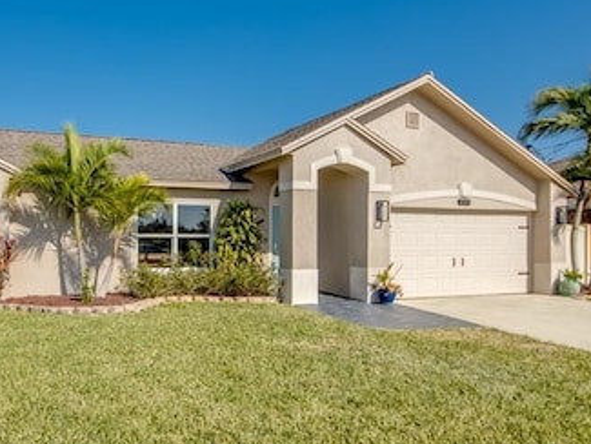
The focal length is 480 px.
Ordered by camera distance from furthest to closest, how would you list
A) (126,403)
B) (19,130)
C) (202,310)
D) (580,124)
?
(580,124), (19,130), (202,310), (126,403)

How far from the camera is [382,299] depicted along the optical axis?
543 inches

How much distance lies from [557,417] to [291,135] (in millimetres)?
11453

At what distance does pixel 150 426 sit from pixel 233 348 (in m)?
3.17

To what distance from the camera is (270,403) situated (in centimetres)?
541

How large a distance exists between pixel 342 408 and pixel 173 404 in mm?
1836

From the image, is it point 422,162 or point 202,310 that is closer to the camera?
point 202,310

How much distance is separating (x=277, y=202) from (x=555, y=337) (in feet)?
24.2

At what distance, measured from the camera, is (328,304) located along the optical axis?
516 inches

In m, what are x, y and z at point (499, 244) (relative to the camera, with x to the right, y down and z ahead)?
(6.02, 0.74, 16.96)

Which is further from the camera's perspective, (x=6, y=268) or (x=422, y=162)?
(x=422, y=162)

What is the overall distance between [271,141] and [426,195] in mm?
5130

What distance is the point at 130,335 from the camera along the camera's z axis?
816 centimetres

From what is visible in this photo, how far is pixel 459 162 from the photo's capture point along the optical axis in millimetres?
16164

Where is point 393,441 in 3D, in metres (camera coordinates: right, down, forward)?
(0.83, 2.01, 4.71)

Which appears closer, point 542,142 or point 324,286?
point 324,286

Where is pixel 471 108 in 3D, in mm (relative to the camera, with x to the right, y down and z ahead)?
(4807, -3267, 15665)

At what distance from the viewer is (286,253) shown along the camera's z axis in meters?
13.0

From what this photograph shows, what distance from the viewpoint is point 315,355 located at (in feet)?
24.8

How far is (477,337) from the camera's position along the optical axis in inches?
386

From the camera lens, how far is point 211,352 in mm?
7366

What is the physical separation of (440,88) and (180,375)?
1216 centimetres

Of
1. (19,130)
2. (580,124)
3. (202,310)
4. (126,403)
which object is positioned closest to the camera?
(126,403)
